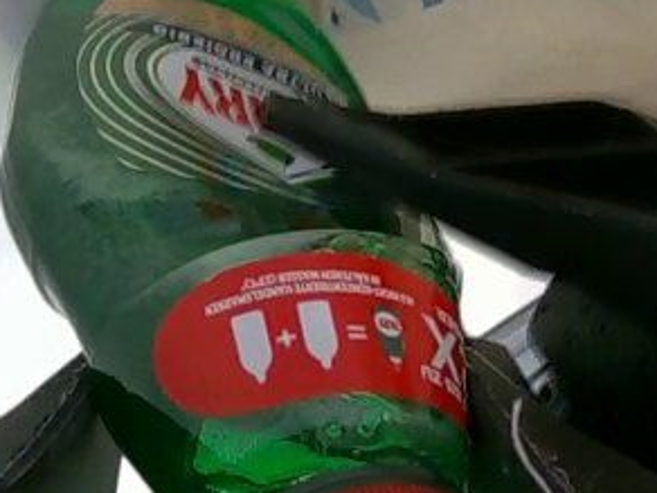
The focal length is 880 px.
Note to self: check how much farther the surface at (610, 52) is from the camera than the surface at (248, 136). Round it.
Just about 8 cm.
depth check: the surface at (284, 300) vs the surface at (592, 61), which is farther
My answer is the surface at (592, 61).
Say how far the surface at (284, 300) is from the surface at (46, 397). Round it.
Best guess: 3 cm.
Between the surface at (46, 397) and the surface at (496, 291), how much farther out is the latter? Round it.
Roughly 38 cm.
